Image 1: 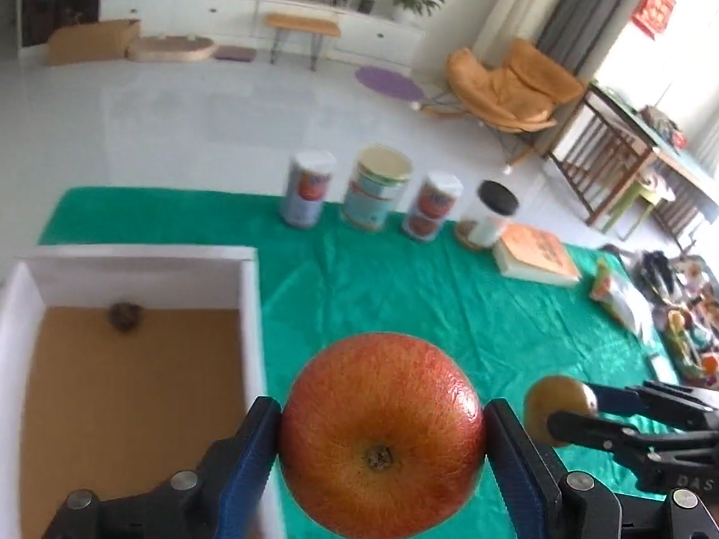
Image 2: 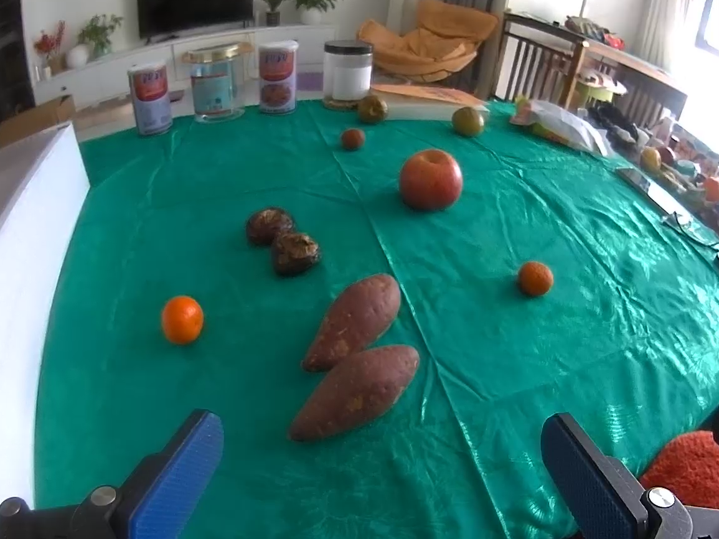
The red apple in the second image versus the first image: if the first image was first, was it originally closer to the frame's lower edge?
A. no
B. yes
B.
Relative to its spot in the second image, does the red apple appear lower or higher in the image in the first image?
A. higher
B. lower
B.
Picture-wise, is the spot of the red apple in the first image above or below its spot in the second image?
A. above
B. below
B.
